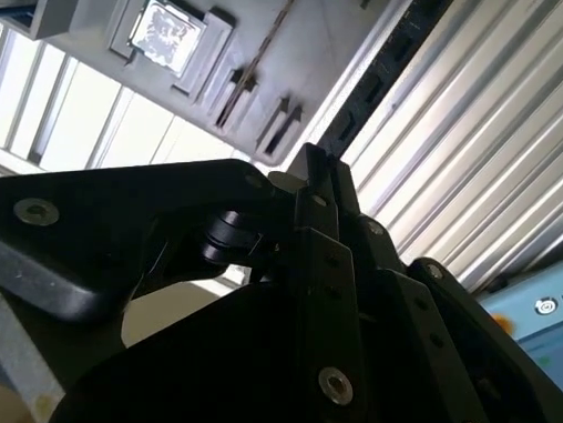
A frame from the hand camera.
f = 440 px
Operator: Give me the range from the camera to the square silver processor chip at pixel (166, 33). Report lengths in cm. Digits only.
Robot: 26.0
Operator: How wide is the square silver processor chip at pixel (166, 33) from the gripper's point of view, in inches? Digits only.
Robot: 1.4
